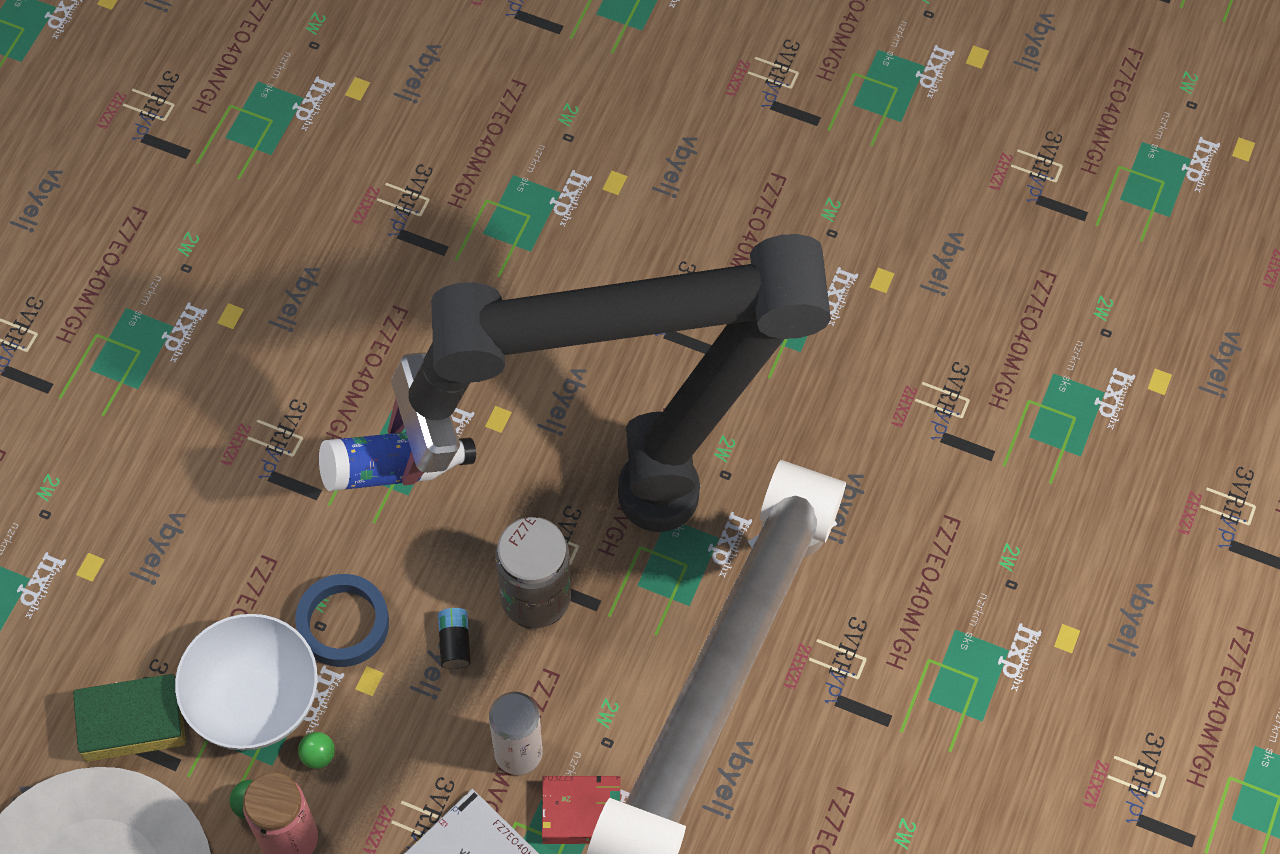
> I need the actual distance from the can located at (516, 733) to the ball located at (316, 750), not the on-screen one. Tell me briefly.
Close to 24 centimetres.
> How far does the camera sit from the battery located at (454, 638)? Answer in a sentence.
That's 261 centimetres.
> What's the distance to the can located at (516, 733) from the camera position? Answer in a sentence.
Its depth is about 246 centimetres.
